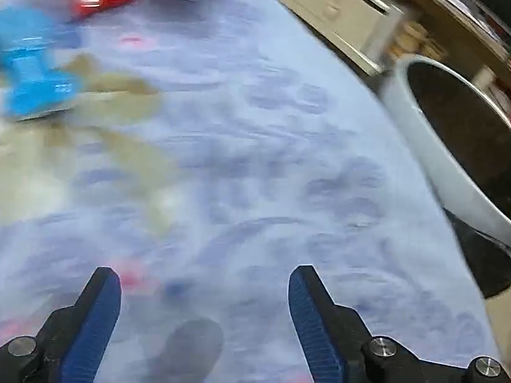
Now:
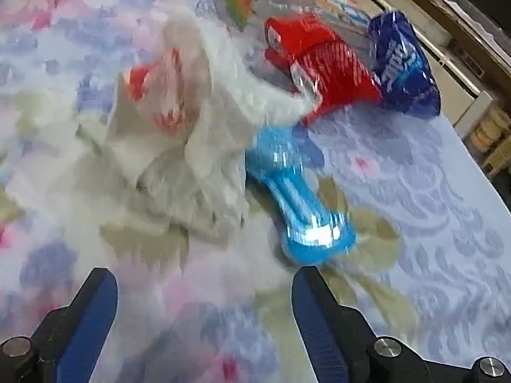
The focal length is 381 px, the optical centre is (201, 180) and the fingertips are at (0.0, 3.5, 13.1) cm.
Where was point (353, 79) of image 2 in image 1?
out of view
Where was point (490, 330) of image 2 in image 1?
[314, 189]
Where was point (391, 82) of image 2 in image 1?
out of view
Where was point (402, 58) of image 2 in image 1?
out of view
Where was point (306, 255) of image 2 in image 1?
[14, 109]
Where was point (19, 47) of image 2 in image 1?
out of view
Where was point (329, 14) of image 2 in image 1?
out of view
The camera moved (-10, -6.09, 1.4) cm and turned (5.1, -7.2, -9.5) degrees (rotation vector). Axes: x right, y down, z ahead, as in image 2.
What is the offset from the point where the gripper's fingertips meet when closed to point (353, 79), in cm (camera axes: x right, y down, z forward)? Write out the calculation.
Same point in image 1: out of view, so can't triangulate
Depth ≈ 23.0 cm
Right of the camera ≈ 10.0 cm
Down from the camera ≈ -6.7 cm
From the fingertips = (right, down, depth) - fingertips = (10.0, -6.7, 23.0) - (0.0, 3.5, 13.1) = (10.0, -10.2, 9.9) cm
Would the fingertips close on that exact spot? no
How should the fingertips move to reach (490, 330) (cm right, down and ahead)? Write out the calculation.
Same point in image 1: (314, 189)
Lens distortion: too large to triangulate
Depth ≈ 16.9 cm
Right of the camera ≈ 17.7 cm
Down from the camera ≈ 9.2 cm
From the fingertips = (right, down, depth) - fingertips = (17.7, 9.2, 16.9) - (0.0, 3.5, 13.1) = (17.7, 5.7, 3.8) cm
Would the fingertips close on that exact spot? no
